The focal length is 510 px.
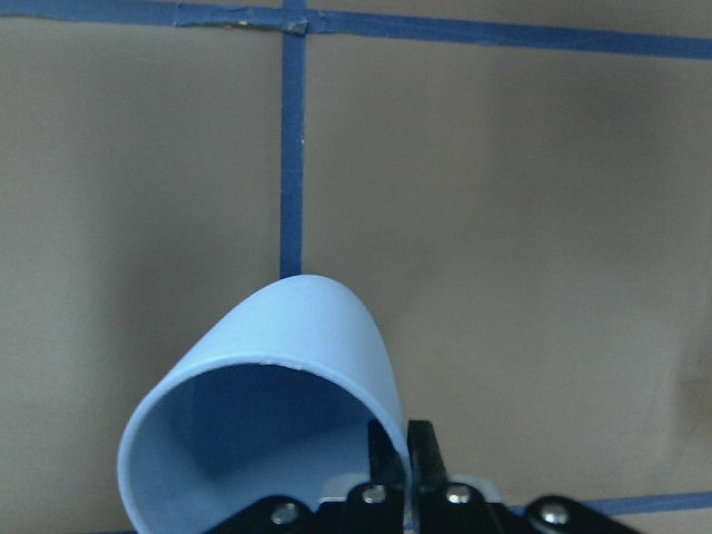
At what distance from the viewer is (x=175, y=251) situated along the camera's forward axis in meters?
0.238

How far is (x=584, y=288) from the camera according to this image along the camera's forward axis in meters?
0.268

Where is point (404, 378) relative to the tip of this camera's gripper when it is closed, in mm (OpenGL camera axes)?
(10, 1, -100)

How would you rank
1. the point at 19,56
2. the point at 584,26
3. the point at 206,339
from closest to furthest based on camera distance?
the point at 206,339
the point at 19,56
the point at 584,26

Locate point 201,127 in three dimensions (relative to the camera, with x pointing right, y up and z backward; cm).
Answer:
(-7.2, 6.3, -23.3)

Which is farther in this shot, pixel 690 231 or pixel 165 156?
pixel 690 231

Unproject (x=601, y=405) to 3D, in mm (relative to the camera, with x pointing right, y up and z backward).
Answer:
(130, -75, -278)

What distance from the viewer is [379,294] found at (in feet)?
0.832

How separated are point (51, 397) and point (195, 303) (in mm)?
79

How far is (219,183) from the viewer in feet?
0.778

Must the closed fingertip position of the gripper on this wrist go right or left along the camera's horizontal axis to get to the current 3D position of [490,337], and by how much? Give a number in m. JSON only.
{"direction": "right", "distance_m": 0.054}

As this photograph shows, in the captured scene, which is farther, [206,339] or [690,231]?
[690,231]

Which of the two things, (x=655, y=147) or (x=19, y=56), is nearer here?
(x=19, y=56)

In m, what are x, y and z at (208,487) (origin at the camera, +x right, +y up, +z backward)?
(-0.052, -0.075, -0.174)

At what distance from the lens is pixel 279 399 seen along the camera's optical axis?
224 mm

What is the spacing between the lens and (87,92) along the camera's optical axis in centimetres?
22.5

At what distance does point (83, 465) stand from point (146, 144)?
0.155m

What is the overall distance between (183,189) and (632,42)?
0.230 m

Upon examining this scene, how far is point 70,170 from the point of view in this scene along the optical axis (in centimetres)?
22.8

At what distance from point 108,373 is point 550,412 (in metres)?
0.223

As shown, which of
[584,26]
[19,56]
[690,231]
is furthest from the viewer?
[690,231]

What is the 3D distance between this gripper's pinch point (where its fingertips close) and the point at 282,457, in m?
0.057

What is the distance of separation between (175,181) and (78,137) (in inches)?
1.76

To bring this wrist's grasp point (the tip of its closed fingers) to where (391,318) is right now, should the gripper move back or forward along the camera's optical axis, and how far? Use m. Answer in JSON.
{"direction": "forward", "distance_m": 0.095}

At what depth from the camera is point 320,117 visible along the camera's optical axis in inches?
9.43

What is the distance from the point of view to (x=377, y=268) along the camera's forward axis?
252 mm

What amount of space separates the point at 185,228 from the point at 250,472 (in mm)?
113
